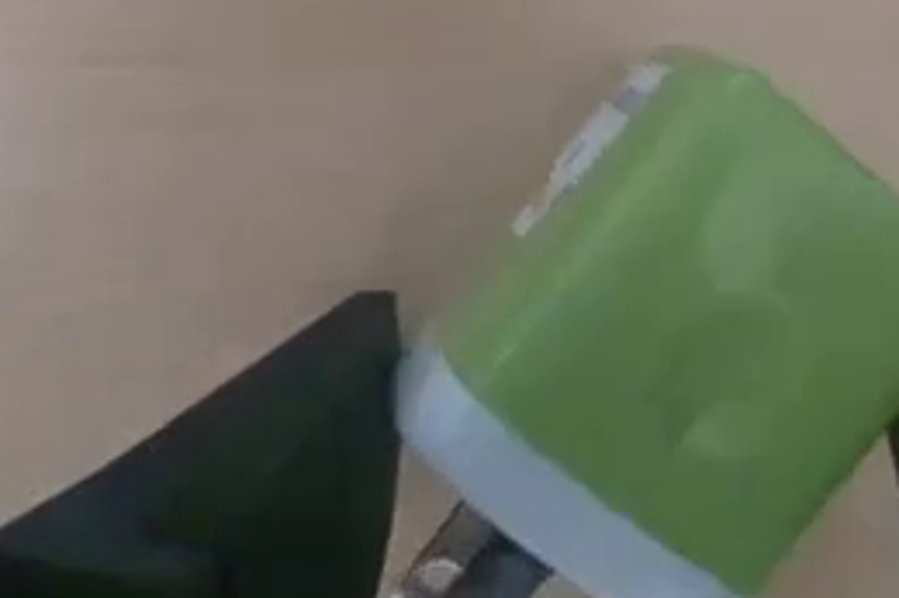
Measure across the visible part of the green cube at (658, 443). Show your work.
Physical size ~ 3.3 cm
Endpoints: (472, 287), (787, 551)
Apparent size = sqrt((787 - 472)**2 + (551 - 287)**2) = 411 px
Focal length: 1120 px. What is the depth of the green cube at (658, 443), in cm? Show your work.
Distance = focal length * physical size / apparent size = 1120 * 3.3 / 411 = 9.0 cm
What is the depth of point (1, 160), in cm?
10.5
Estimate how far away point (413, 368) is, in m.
0.093
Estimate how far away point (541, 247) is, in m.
0.090
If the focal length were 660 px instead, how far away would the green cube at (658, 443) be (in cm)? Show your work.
Distance = focal length * physical size / apparent size = 660 * 3.3 / 411 = 5.3 cm
